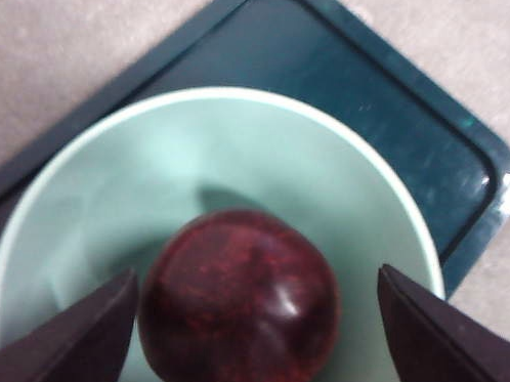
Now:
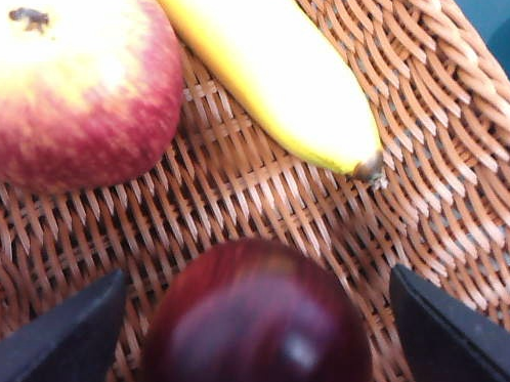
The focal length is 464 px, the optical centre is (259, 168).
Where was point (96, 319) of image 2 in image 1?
on the gripper
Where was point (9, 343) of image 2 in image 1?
on the gripper
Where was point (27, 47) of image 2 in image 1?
out of view
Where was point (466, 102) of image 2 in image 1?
out of view
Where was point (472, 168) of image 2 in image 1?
out of view
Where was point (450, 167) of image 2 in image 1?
out of view
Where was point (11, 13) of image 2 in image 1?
out of view
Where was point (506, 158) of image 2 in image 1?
out of view
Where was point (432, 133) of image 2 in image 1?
out of view
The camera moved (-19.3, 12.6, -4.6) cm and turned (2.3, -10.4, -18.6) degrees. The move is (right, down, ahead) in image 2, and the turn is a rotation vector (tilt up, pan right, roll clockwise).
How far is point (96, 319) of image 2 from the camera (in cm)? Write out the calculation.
Match in image 1: it moves with the camera, so can't triangulate
Depth by eye: about 10.3 cm
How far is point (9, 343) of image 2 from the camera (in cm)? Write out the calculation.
Match in image 1: it moves with the camera, so can't triangulate
Depth by eye: about 8.5 cm
